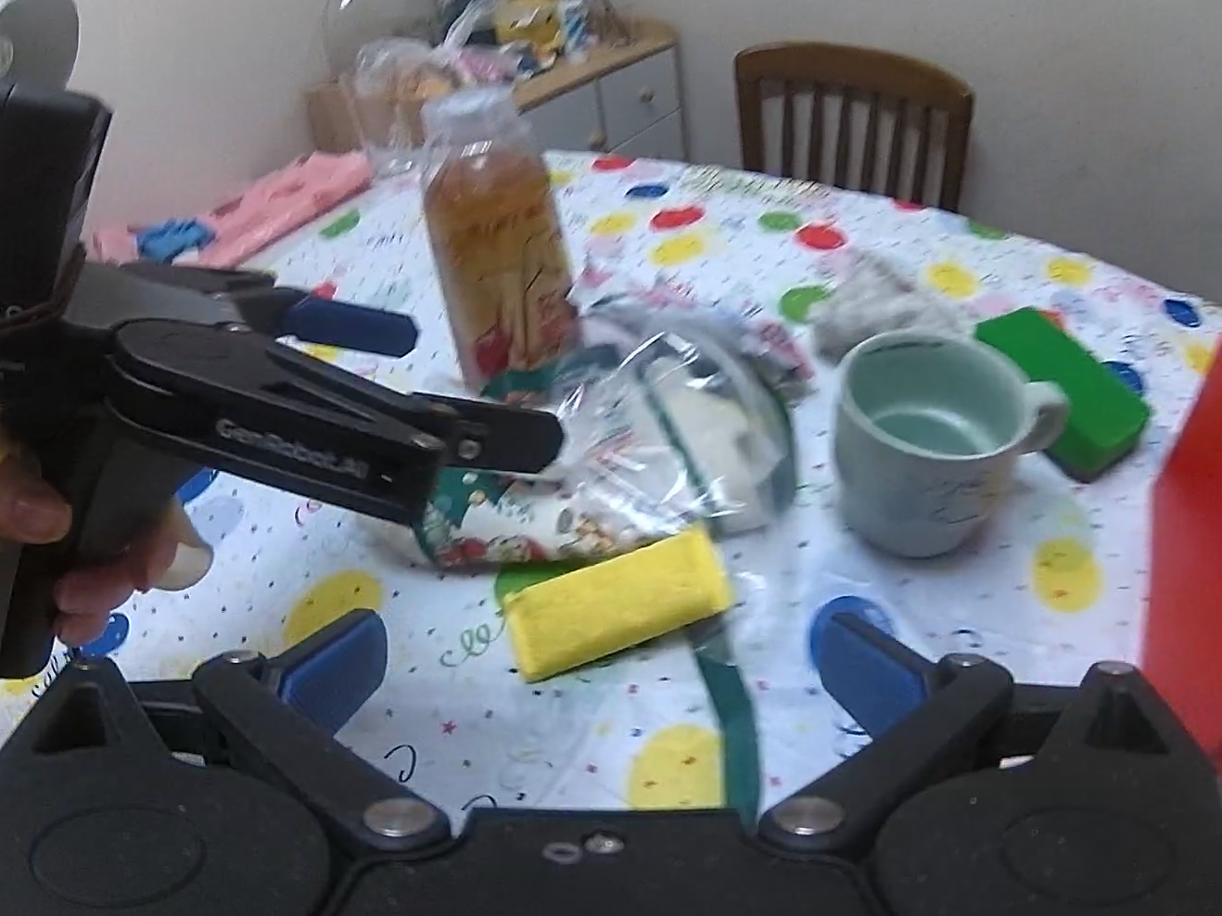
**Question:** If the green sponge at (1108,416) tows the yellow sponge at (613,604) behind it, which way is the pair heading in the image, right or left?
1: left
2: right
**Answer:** 2: right

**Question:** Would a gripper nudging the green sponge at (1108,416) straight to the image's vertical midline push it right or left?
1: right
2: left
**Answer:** 2: left

